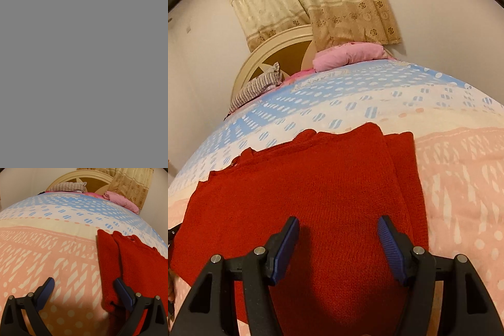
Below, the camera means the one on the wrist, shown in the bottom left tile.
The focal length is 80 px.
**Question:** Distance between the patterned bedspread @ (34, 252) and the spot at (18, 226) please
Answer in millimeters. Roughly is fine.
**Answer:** 145 millimetres.

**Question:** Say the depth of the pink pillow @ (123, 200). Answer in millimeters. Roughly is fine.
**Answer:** 864 millimetres.

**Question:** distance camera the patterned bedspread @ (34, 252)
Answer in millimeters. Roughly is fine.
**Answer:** 132 millimetres.

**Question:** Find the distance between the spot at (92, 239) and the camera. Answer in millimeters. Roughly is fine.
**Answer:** 189 millimetres.

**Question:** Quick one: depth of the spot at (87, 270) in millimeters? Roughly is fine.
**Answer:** 129 millimetres.

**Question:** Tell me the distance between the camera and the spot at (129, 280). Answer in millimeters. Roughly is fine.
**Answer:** 106 millimetres.

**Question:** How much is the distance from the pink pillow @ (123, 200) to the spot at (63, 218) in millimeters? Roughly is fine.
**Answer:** 1108 millimetres.

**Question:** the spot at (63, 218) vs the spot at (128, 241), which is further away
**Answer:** The spot at (63, 218).

